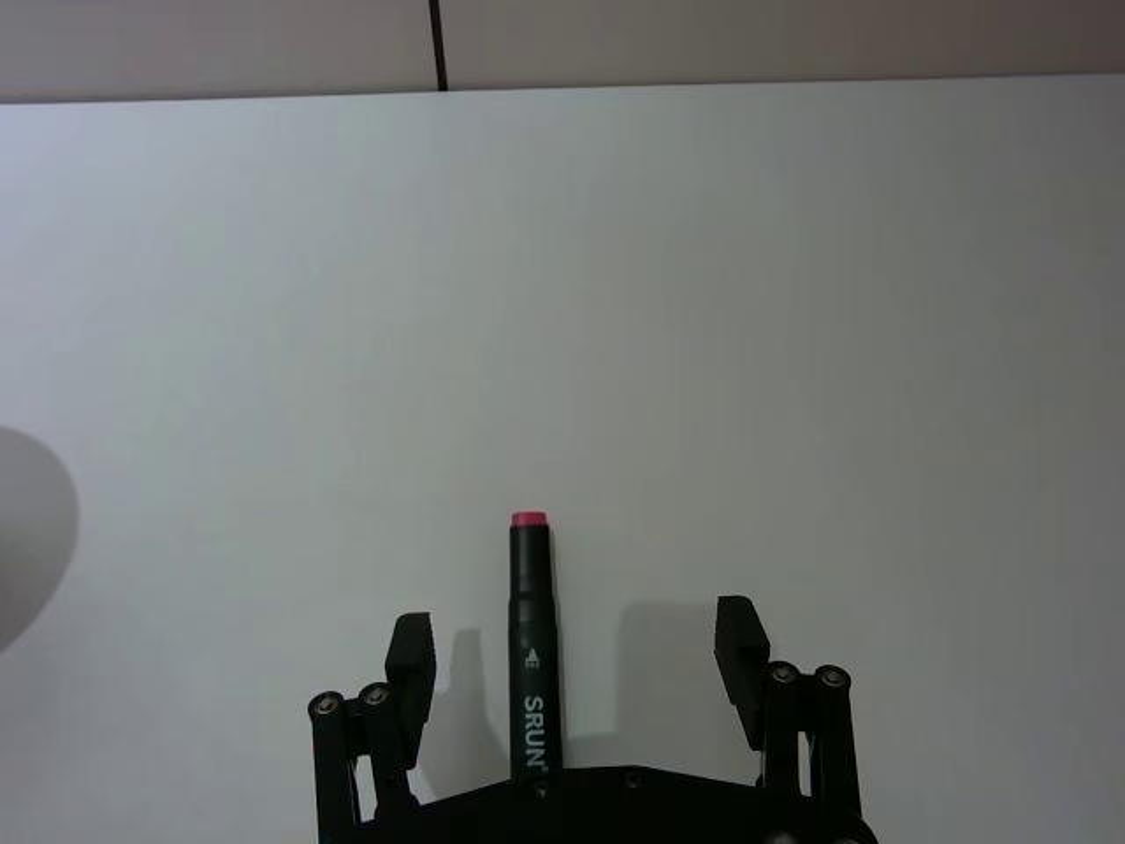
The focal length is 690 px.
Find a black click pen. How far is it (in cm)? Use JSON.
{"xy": [533, 628], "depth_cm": 21.0}
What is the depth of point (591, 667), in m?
0.224
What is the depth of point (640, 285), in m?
0.291
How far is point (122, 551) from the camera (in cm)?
22.8
